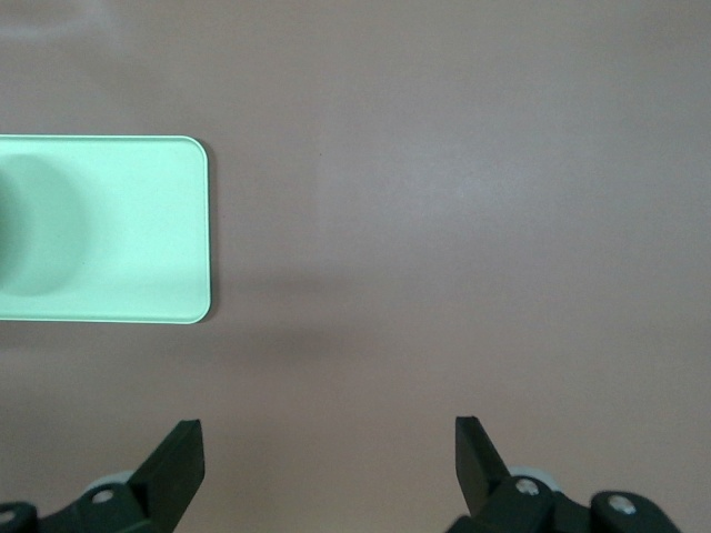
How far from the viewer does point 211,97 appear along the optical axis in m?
0.59

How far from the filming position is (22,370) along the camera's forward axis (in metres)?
0.65

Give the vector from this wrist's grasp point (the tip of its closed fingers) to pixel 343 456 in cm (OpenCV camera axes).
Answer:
(-1.1, 22.4, 48.0)

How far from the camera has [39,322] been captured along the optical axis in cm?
63.8

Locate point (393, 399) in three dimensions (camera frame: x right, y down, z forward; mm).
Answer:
(52, 192, 631)

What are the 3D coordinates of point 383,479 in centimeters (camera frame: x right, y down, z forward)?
(3.9, 31.8, 64.5)

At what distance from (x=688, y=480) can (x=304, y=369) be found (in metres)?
0.58

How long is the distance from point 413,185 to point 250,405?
0.40 metres

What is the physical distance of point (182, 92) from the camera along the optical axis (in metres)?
0.59

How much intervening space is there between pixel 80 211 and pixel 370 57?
46.6 cm

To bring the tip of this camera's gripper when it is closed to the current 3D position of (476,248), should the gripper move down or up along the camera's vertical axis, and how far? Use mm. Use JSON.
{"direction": "up", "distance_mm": 88}

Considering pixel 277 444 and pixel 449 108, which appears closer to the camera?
pixel 449 108

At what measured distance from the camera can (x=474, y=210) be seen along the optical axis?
1.957 feet

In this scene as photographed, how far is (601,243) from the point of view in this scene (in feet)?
1.95

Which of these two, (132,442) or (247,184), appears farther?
(132,442)

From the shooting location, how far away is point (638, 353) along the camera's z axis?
60.8 cm

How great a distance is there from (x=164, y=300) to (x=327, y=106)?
0.36 meters

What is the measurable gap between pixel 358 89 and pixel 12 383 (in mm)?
679

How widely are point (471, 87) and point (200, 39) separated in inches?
14.81

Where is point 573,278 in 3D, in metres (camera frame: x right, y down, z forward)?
(0.303, 0.014, 0.601)

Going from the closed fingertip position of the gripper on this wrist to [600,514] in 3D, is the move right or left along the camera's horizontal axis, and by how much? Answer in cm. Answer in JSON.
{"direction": "right", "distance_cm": 6.4}

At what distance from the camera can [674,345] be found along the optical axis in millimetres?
605

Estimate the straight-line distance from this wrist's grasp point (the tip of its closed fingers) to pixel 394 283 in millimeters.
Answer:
454

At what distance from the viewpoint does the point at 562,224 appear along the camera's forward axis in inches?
23.37

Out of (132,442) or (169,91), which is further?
(132,442)
